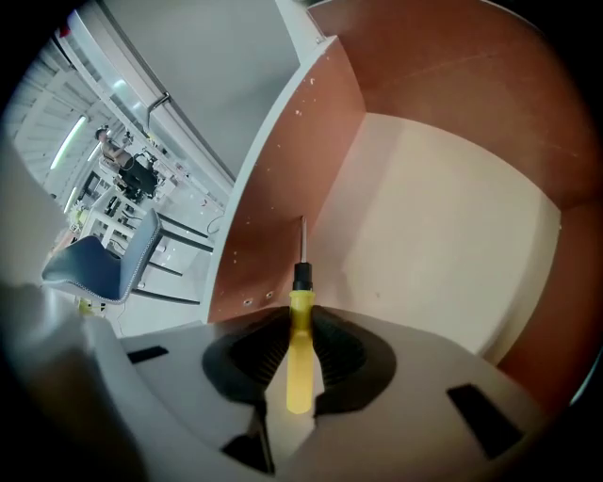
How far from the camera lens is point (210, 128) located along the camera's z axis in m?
0.308

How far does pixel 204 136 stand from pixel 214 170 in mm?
108

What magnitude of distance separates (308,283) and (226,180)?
1.518ft

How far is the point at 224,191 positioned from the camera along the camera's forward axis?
17.45 inches

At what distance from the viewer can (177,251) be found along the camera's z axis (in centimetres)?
104.4

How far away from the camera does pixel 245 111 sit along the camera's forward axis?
1.160ft

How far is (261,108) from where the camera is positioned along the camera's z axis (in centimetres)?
38.6

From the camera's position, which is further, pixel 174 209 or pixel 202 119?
pixel 174 209

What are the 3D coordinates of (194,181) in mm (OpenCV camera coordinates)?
(-658, -370, 757)

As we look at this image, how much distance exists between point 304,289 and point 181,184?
9.008ft

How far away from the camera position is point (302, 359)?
0.349ft

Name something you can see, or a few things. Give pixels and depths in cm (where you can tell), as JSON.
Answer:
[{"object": "open drawer", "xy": [452, 216]}, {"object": "screwdriver", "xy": [300, 350], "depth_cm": 10.6}]

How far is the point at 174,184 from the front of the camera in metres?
1.962

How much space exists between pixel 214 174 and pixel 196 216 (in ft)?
3.568

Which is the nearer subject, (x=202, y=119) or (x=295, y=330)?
(x=295, y=330)

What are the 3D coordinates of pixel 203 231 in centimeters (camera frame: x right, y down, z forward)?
(-78.0, -6.8, 106.2)

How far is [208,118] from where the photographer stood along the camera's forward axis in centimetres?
28.7

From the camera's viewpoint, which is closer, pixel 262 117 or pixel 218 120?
pixel 218 120
